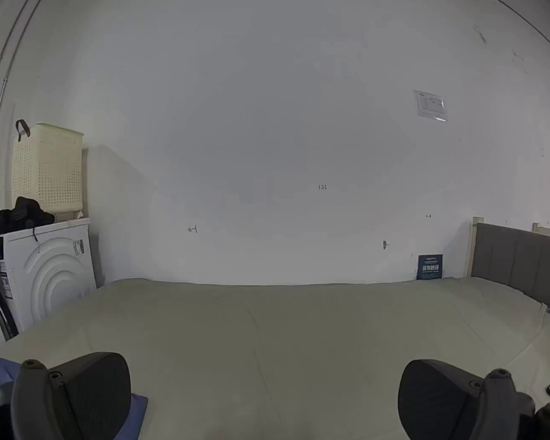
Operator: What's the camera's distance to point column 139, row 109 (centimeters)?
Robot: About 111.2 centimeters from the camera.
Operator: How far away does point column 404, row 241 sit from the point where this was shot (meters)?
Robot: Roughly 1.150 meters.
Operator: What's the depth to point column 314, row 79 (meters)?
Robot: Point column 314, row 79 sits about 1.097 meters away.
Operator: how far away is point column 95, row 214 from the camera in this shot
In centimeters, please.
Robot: 115.7 centimeters.
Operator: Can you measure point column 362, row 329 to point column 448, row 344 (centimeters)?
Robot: Roughly 27.3 centimeters in a straight line.
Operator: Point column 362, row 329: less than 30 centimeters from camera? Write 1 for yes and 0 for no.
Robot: 0
